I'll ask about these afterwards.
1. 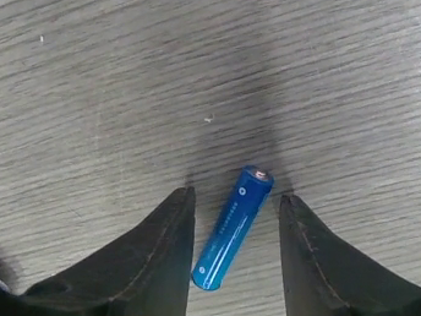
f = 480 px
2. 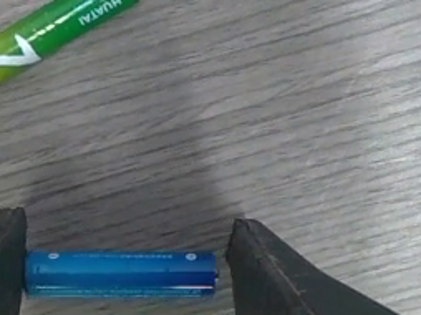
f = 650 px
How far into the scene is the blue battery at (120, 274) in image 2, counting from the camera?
About 143 millimetres
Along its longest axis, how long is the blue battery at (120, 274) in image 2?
About 43 millimetres
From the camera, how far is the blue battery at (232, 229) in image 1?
About 147 millimetres
